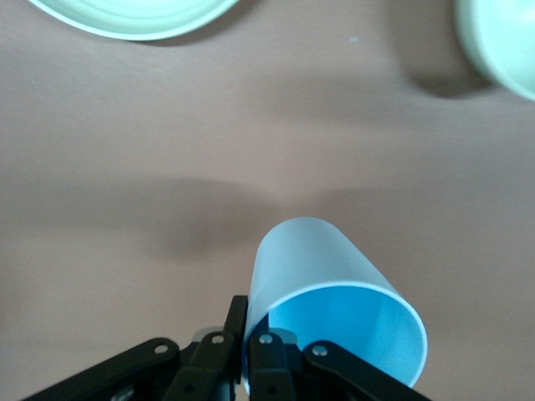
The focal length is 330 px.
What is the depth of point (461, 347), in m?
0.335
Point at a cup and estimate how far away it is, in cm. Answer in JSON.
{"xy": [329, 305], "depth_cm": 18.8}
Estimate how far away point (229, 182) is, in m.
0.264
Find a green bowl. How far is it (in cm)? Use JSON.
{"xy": [129, 20], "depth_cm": 21.0}
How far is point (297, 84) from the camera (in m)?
0.236
